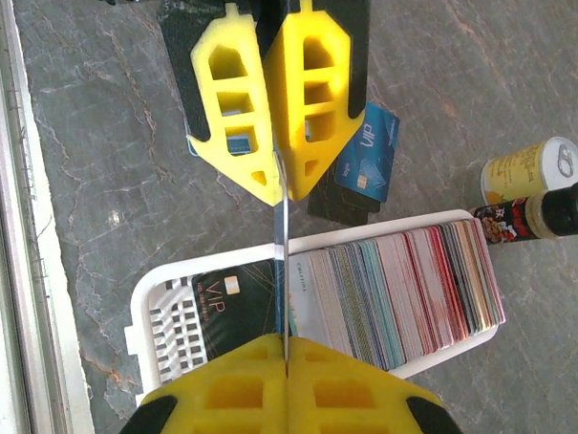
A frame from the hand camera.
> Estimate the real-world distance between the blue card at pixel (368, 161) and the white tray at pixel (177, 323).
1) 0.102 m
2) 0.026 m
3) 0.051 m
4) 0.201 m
4)
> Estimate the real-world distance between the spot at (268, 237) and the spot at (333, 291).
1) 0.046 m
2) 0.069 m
2)
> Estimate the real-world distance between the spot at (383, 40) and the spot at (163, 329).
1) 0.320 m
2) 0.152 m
1)
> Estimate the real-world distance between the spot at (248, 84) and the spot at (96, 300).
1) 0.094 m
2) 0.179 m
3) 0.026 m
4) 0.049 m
2)
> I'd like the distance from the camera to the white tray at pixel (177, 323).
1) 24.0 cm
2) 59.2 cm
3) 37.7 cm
1)
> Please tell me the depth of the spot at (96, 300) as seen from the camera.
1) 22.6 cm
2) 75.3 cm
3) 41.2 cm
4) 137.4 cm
1)
